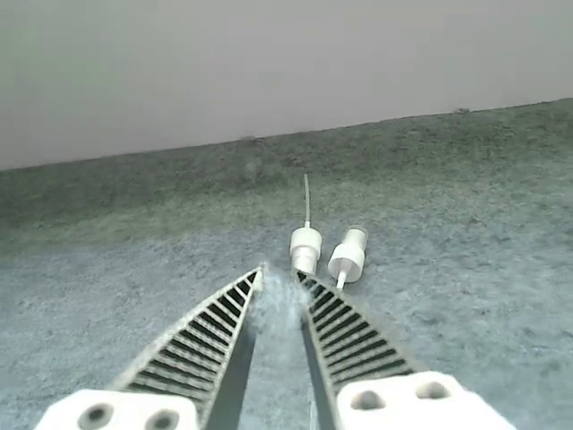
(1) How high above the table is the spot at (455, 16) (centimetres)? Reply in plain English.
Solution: Measured up from the table, the spot at (455, 16) is at 10.0 centimetres.
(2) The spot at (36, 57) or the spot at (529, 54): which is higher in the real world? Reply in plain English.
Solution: The one that's higher is the spot at (36, 57).
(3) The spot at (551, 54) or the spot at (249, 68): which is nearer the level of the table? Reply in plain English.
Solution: Of the spot at (551, 54) and the spot at (249, 68), the spot at (551, 54) is lower.
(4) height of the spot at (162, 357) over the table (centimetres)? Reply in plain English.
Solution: The spot at (162, 357) is 13.7 centimetres above the table.
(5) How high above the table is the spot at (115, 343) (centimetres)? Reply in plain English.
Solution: The spot at (115, 343) is 0.0 centimetres above the table.
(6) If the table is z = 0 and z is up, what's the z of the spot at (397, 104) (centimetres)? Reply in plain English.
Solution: The spot at (397, 104) is 1.8 centimetres above the table.
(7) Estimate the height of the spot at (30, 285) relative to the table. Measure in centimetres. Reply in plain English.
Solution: Relative to the table, the height of the spot at (30, 285) is 0.0 centimetres.
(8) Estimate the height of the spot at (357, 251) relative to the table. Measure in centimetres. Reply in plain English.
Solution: Measured up from the table, the spot at (357, 251) is at 1.9 centimetres.
